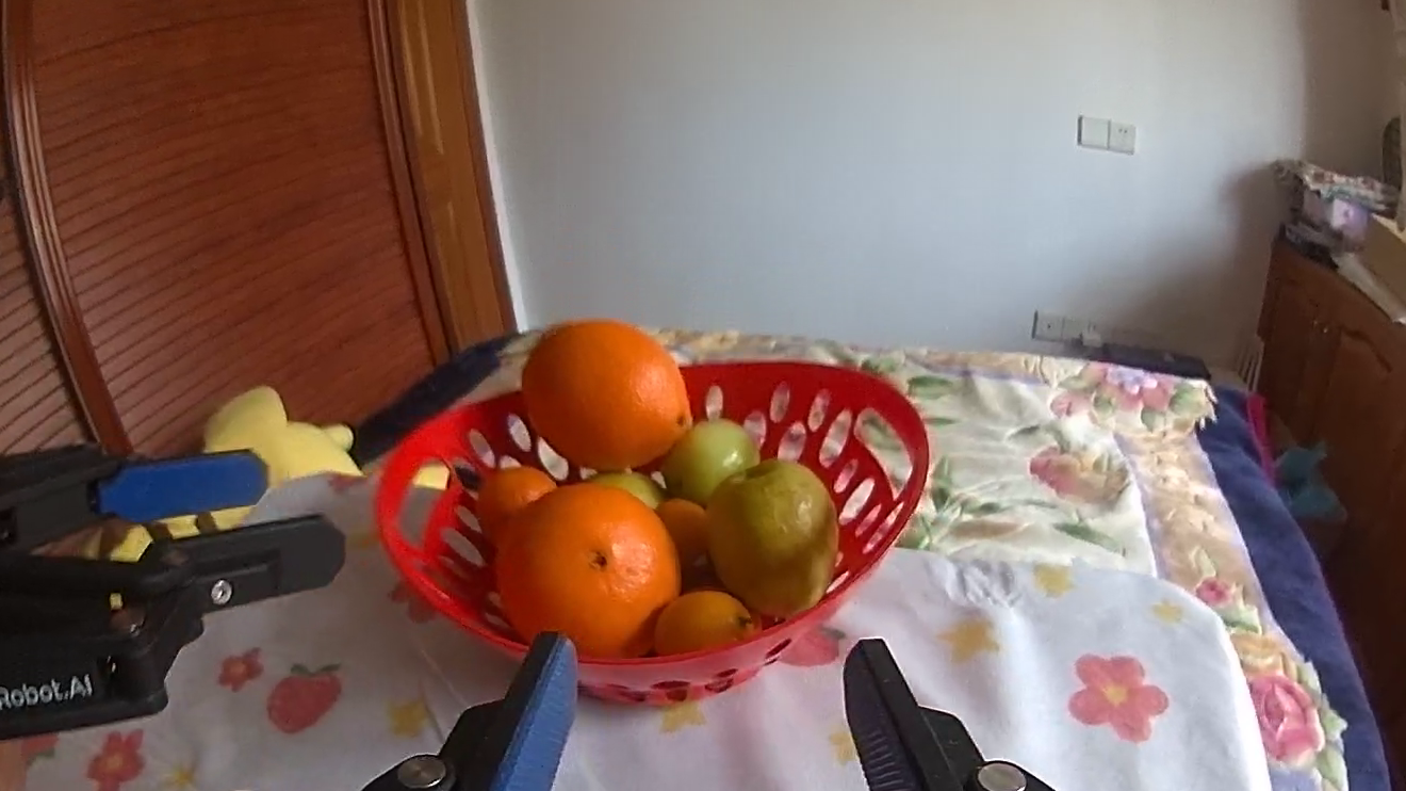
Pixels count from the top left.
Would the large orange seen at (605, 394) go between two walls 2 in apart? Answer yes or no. no
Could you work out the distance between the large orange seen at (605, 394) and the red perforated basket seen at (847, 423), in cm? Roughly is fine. 13 cm
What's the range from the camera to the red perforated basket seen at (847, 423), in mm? 346 mm
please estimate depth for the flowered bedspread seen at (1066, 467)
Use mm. 868 mm
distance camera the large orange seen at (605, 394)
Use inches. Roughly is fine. 12 in
